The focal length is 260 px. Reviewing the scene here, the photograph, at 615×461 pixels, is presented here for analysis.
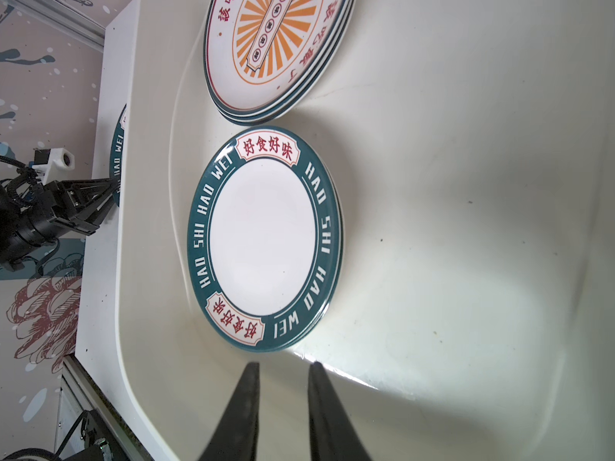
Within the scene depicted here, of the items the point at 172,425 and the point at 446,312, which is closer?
the point at 446,312

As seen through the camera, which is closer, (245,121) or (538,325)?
(538,325)

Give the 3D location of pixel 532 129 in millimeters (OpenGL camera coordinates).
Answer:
(118, 50, -148)

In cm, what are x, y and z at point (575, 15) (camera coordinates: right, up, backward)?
(13.3, 10.1, -14.2)

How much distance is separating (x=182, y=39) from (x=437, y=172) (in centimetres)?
29.2

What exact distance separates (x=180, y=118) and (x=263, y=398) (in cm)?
27.9

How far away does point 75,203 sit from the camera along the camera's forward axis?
1.240 feet

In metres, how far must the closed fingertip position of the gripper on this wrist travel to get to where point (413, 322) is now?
0.113

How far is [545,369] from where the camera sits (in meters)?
0.139

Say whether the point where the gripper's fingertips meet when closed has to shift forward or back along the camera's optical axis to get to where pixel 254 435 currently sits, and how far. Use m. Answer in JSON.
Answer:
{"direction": "back", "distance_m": 0.019}

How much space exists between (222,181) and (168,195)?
65mm

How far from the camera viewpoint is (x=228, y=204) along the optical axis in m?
0.261

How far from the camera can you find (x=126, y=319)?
23.3cm

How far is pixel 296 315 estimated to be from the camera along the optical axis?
195 millimetres

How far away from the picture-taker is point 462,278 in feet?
0.534

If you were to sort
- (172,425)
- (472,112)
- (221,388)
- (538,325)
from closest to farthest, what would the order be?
(538,325)
(472,112)
(172,425)
(221,388)

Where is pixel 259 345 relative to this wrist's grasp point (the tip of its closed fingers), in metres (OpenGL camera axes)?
(-0.030, -0.038, -0.115)

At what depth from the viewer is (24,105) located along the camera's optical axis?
19.24 inches

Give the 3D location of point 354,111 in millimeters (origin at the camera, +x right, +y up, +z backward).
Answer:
(35, 87, -204)

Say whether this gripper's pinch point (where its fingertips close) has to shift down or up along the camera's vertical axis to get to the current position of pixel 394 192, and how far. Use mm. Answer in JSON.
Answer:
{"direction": "up", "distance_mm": 74}

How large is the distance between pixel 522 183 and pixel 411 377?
0.124 meters

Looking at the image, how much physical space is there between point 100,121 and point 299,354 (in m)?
0.642

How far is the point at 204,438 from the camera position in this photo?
186 mm

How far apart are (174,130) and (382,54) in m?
0.216

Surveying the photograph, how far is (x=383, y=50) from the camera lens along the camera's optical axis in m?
0.193

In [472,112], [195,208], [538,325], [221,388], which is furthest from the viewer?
[195,208]

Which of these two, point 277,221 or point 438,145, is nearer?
point 438,145
